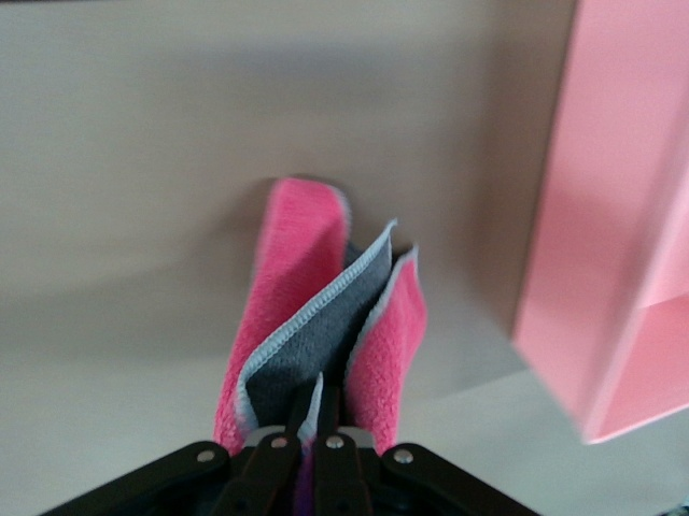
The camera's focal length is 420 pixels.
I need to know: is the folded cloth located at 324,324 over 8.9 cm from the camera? yes
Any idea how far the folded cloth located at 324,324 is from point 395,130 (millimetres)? approximately 135 mm
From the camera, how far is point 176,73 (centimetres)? approximately 19.7 cm
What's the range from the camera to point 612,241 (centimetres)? approximately 25.1 cm
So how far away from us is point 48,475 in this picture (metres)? approximately 0.287 m
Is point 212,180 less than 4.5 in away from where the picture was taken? no
